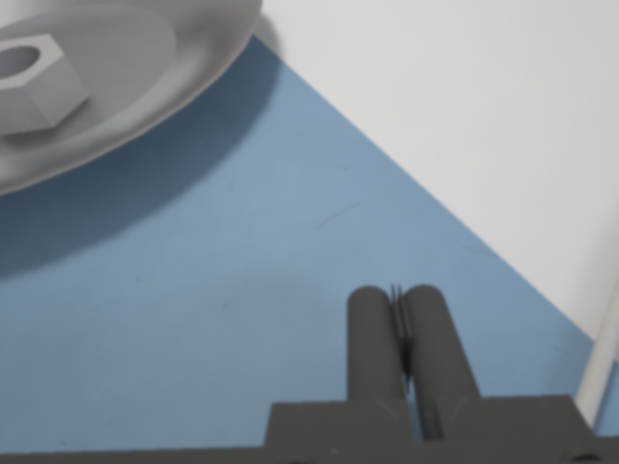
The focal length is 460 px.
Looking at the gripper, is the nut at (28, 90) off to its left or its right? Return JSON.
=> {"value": "left"}
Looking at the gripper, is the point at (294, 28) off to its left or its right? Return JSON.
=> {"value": "left"}
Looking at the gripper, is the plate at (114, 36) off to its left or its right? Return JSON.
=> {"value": "left"}
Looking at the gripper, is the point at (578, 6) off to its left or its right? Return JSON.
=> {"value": "right"}
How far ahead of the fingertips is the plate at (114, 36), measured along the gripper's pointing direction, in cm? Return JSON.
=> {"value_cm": 16}
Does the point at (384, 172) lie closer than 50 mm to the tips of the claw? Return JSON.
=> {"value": false}
